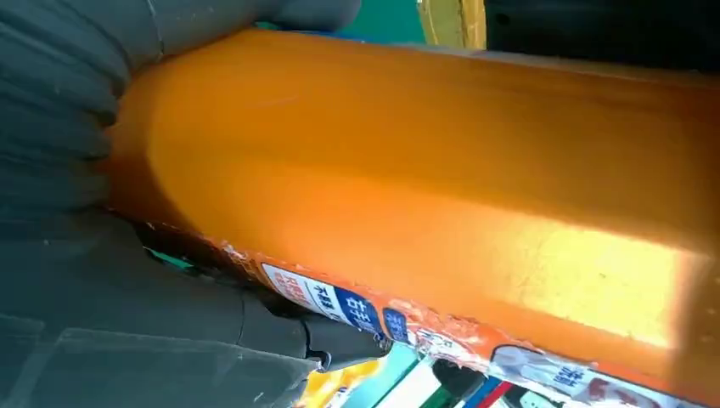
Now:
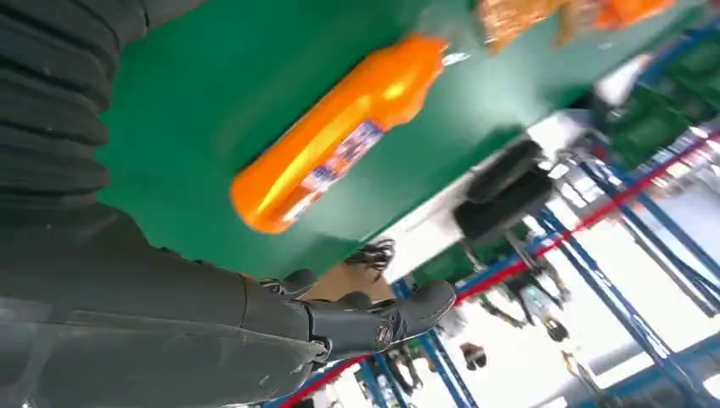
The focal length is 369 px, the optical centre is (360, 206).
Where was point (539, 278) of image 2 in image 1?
[524, 399]
